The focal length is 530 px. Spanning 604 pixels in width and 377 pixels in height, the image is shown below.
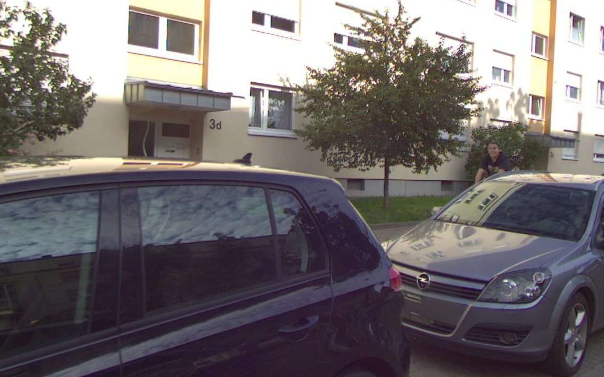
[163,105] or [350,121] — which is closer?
[350,121]

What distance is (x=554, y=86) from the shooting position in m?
25.2

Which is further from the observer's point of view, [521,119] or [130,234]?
[521,119]

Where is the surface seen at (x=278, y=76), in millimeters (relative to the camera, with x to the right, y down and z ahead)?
(-667, -3040, 14922)

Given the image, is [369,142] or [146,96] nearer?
[146,96]

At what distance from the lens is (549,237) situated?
14.4ft

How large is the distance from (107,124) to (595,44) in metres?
25.4

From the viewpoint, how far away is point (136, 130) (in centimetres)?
1544

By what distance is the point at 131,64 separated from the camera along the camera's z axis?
494 inches

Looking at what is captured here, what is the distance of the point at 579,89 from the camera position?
89.5 feet

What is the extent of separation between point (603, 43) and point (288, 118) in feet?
68.2

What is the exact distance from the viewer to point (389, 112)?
1202 cm

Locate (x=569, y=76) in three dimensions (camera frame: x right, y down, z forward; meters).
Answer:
(12.86, -5.20, 25.92)

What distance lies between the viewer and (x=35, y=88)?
362 inches

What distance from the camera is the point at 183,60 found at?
13387mm

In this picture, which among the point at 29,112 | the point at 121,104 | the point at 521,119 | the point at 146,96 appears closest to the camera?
the point at 29,112

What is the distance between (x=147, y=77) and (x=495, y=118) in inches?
594

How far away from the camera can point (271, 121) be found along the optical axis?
1543 cm

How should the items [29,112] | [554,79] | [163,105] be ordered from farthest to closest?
[554,79]
[163,105]
[29,112]

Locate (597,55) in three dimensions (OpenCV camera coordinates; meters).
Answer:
(15.17, -6.56, 27.67)

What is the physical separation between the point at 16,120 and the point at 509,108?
19535 mm

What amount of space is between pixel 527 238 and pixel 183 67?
35.4 feet

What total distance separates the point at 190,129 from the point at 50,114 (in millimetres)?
5415
